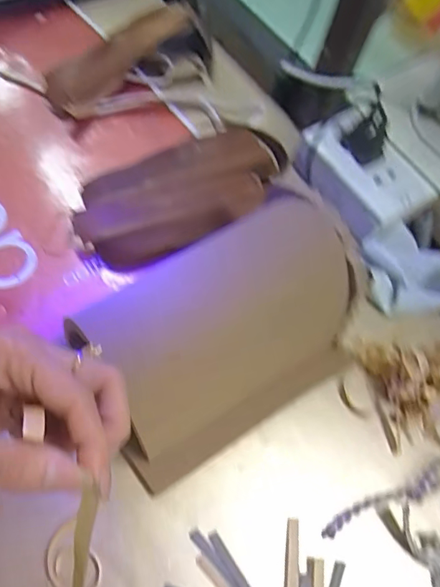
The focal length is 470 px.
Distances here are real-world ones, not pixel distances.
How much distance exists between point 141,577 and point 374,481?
0.655 ft

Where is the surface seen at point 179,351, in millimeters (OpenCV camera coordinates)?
(-30, 43, 336)

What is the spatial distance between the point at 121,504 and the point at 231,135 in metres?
0.355

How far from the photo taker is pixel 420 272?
0.452m

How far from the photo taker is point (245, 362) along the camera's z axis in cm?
36.1

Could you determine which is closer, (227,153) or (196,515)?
(196,515)

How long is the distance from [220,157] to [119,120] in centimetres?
13.7

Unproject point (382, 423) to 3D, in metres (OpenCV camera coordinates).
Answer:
(0.135, 0.112, 0.404)

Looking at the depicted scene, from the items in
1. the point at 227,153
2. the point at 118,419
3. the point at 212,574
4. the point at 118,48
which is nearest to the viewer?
the point at 118,419

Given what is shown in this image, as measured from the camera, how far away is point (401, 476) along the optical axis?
380 mm

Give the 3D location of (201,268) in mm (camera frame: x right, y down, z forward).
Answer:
(-15, -16, 348)

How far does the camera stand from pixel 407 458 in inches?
15.27

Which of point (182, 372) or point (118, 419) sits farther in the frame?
point (182, 372)

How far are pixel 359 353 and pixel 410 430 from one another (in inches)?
2.94

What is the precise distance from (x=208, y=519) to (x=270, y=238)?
215mm

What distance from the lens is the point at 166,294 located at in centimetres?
33.8

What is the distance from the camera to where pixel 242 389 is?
36.7cm

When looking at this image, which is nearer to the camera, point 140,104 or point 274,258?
point 274,258

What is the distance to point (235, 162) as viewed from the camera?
0.475m

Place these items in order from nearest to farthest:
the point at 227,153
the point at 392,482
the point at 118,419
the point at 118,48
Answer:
the point at 118,419 < the point at 392,482 < the point at 227,153 < the point at 118,48

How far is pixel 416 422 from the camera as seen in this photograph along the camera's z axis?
15.58 inches

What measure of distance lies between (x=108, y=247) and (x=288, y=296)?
0.590 feet

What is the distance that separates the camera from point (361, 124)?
0.493m
